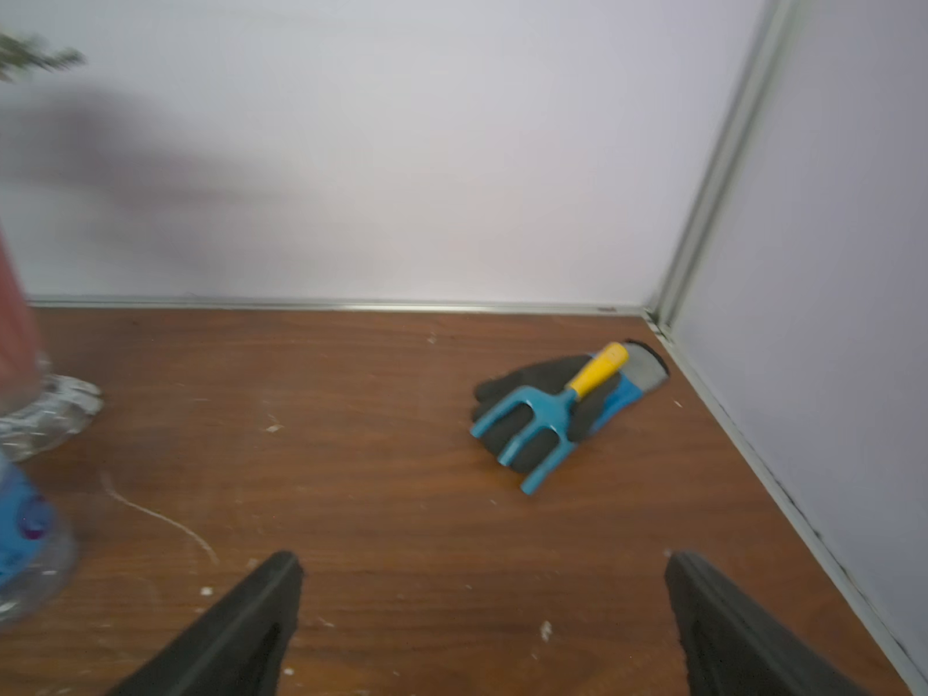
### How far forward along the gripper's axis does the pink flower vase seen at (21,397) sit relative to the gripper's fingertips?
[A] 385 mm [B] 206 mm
B

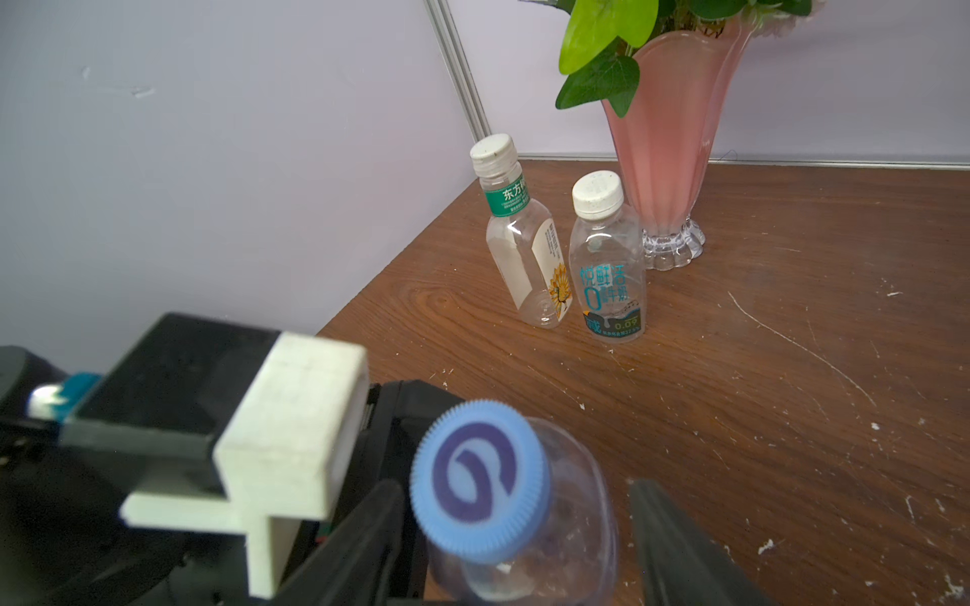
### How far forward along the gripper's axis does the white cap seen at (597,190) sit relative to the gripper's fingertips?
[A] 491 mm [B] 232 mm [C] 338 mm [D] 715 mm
B

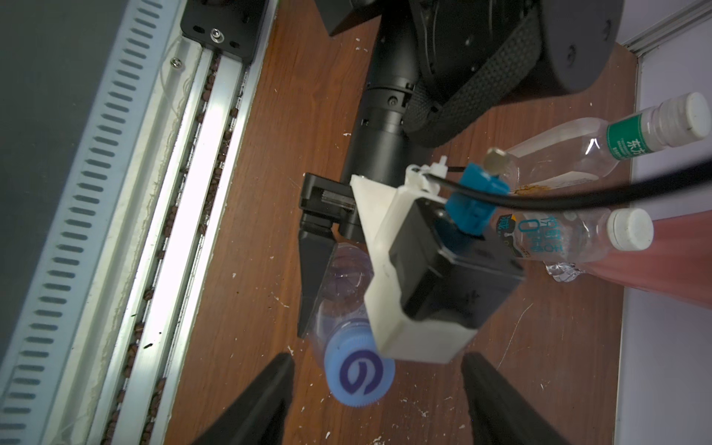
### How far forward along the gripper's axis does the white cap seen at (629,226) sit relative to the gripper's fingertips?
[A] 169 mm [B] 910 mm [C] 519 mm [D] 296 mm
A

